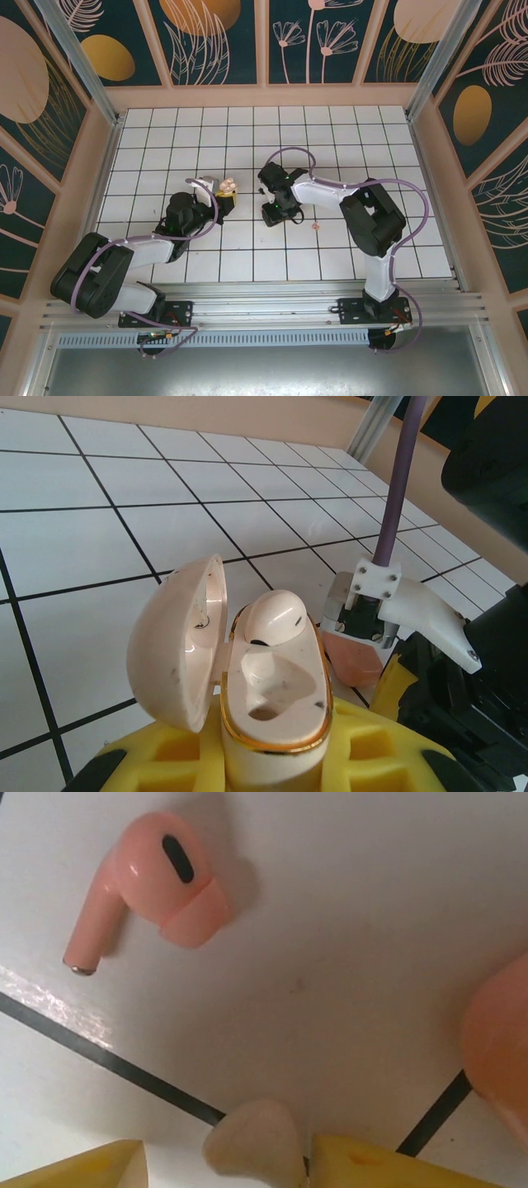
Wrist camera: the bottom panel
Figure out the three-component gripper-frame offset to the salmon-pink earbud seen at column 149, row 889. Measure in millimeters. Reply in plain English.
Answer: 12 millimeters left, 53 millimeters up and 2 millimeters forward, relative to the hand.
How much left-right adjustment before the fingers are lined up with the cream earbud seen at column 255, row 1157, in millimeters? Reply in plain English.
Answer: 6 millimeters right, more or less.
